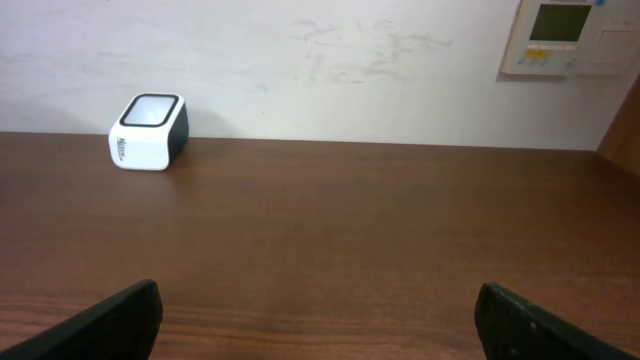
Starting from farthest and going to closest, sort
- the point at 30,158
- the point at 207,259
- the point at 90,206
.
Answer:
the point at 30,158 > the point at 90,206 > the point at 207,259

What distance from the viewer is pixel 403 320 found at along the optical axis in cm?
28.3

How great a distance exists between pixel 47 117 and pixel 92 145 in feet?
0.412

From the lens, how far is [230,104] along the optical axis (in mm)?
594

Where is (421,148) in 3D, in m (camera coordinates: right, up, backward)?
(0.200, 0.058, -0.620)

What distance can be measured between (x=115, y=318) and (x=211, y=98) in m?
0.563

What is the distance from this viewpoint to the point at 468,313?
292 mm

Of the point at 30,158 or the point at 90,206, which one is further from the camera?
the point at 30,158

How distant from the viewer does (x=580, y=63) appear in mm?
562

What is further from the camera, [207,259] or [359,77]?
[359,77]

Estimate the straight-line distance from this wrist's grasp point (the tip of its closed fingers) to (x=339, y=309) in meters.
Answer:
0.214

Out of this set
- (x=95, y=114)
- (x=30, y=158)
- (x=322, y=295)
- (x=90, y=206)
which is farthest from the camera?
(x=95, y=114)

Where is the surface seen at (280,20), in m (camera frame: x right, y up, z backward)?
(-0.060, 0.258, -0.528)

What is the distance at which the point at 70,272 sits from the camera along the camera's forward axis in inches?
12.43

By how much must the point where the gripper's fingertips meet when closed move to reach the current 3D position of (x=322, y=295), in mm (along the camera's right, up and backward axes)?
(5, -75, -210)

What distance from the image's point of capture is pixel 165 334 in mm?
262

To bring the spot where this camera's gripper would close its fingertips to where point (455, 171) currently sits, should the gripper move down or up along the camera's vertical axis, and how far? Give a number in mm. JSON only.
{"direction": "up", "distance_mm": 47}

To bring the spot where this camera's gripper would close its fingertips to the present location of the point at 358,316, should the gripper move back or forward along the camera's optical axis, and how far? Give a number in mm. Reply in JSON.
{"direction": "forward", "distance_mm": 191}

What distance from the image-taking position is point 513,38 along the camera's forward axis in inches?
21.32

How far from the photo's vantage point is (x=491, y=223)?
16.41 inches

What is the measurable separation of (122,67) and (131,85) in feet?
0.105

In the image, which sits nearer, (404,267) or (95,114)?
(404,267)

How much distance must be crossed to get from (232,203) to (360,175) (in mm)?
202

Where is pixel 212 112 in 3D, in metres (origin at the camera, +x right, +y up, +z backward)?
(-0.194, 0.123, -0.601)

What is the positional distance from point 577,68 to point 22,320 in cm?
82.6

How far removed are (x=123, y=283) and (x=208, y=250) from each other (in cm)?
8.3

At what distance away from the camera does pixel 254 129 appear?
0.618 metres
